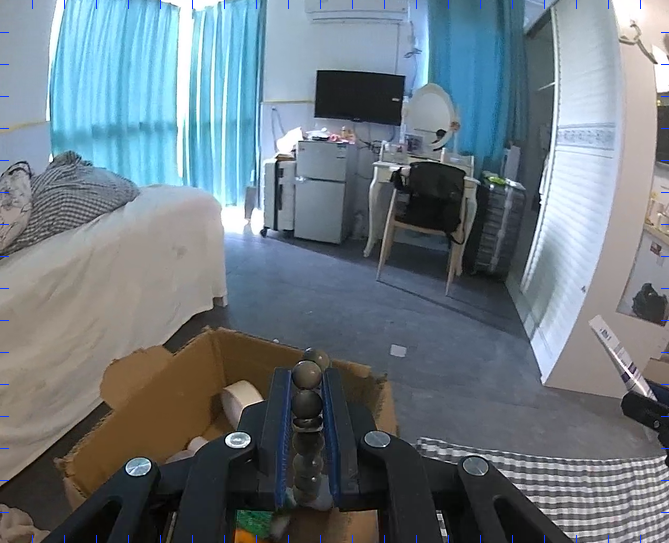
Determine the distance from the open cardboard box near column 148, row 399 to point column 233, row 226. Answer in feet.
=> approximately 9.2 ft
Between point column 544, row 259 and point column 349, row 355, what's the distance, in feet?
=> approximately 4.1 ft
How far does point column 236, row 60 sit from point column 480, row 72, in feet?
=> approximately 7.3 ft
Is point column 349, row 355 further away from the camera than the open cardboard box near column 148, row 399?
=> yes
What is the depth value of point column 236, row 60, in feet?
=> approximately 8.5 ft
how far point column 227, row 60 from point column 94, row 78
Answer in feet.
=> approximately 4.4 ft
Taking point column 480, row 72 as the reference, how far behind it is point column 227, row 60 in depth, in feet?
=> approximately 2.0 ft
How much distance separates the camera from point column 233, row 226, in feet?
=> approximately 9.6 ft
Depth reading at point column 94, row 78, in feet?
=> approximately 5.7 ft
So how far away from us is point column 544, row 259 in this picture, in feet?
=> approximately 5.2 ft
